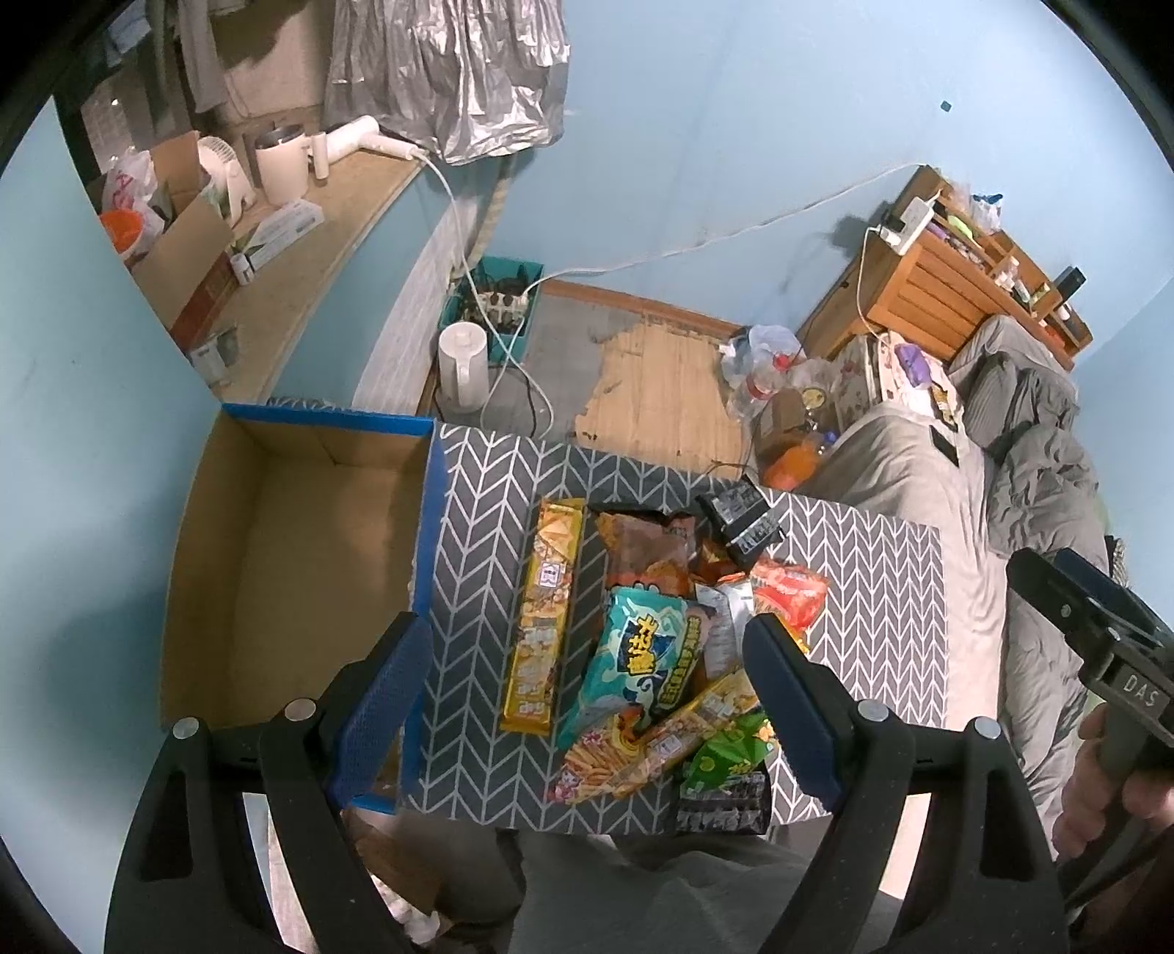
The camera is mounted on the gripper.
Question: How distant is the cluttered wooden ledge located at (310, 243) from the long yellow pack located at (544, 618)?
Answer: around 60.2 cm

Question: farther from camera: the green bag located at (726, 755) or the red-orange bag located at (789, 586)?
Answer: the red-orange bag

Question: Which lies at a shorter distance from the camera: the teal bag located at (638, 660) or the grey chevron cloth located at (872, 586)?
Answer: the teal bag

